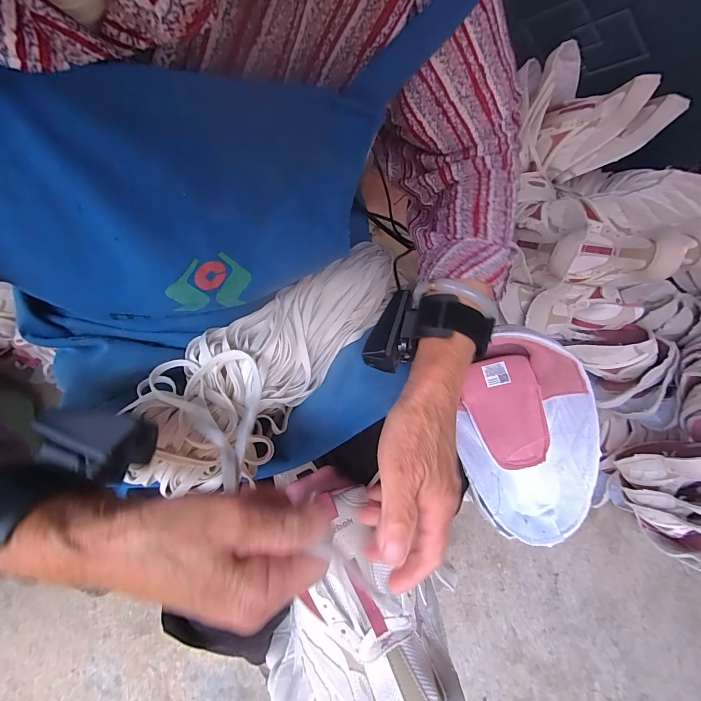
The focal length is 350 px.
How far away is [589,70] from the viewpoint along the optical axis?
0.614 meters

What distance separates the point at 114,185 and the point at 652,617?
1032mm

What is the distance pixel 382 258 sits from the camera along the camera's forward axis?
0.406 meters

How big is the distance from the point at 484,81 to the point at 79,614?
97.8 cm

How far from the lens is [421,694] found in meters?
0.246

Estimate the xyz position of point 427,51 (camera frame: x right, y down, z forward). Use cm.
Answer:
(4.6, -17.8, 21.0)

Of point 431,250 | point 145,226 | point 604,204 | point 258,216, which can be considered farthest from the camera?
point 604,204

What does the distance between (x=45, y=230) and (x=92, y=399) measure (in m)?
0.177

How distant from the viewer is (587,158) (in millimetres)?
619

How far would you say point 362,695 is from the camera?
0.264 metres

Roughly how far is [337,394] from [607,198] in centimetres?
54.7

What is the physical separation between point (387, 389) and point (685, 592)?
2.626 ft

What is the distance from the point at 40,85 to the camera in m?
0.149

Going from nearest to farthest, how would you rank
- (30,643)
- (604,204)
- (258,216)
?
(258,216), (604,204), (30,643)

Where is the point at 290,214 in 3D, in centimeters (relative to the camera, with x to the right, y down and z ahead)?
(-4.5, -10.3, 26.7)

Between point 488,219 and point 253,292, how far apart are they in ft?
0.653

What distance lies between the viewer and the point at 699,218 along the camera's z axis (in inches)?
21.32

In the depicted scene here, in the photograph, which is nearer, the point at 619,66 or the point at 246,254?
the point at 246,254

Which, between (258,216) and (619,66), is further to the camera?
(619,66)

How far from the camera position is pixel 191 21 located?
0.491 ft

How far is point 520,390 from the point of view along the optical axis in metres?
0.395

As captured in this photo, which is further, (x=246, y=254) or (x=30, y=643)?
(x=30, y=643)

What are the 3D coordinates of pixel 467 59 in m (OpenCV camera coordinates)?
(0.073, -0.181, 0.219)
